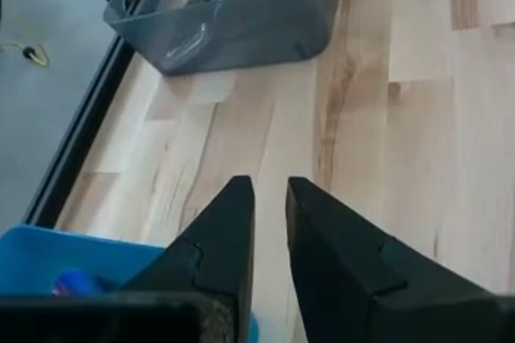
Estimate how far the blue bin at (25, 263) sits to the left or right of the gripper tips. Roughly is fine. Spell it out.
Answer: fifteen centimetres left
Need the vertical delta between the gripper's pointing axis and the blue bin at (25, 263) in end-effector coordinates. Roughly is fine. Spell it out.
Answer: sixteen centimetres down
Teleop check — nudging the hand 30 centimetres forward, would it still be short of the blue bin at (25, 263)?
Answer: no
